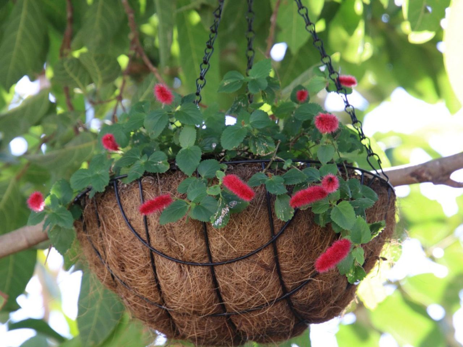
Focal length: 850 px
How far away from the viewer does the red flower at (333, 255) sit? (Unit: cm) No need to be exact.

79 cm.

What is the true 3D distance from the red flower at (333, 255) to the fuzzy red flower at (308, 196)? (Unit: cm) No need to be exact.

6 cm.

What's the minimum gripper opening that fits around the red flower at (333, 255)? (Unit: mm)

16 mm.

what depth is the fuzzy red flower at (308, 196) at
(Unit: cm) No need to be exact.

79 cm.

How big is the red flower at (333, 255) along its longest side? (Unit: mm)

41 mm.

